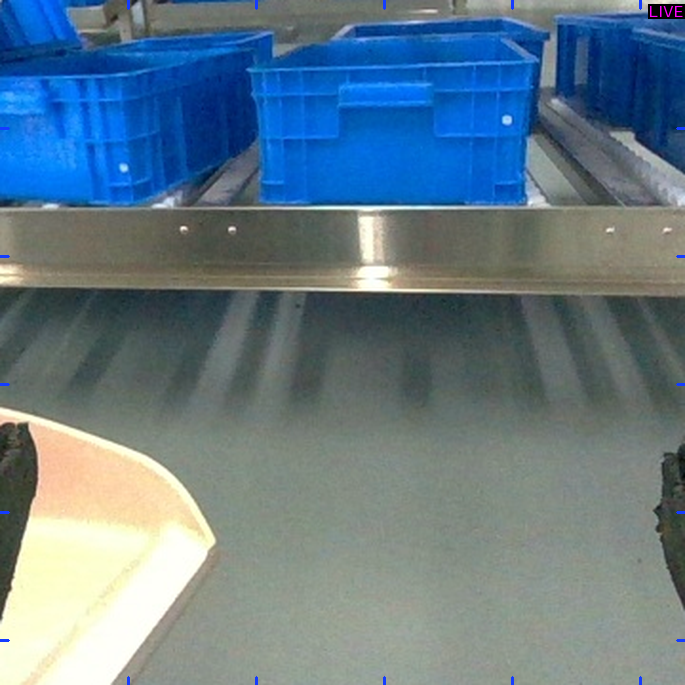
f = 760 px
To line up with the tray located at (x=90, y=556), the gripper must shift left.
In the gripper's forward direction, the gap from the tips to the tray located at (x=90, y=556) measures 4.2 inches.
